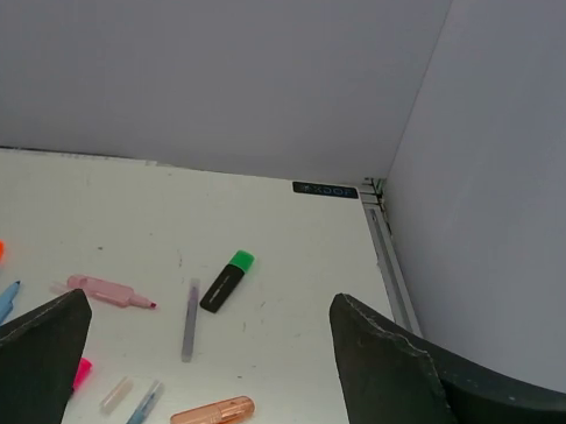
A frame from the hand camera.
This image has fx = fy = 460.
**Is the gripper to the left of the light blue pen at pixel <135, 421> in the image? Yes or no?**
no

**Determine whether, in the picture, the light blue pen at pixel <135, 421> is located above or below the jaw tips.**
In the picture, the light blue pen at pixel <135, 421> is below the jaw tips.

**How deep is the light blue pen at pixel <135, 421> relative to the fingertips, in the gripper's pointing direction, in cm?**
Looks like 6.9 cm.

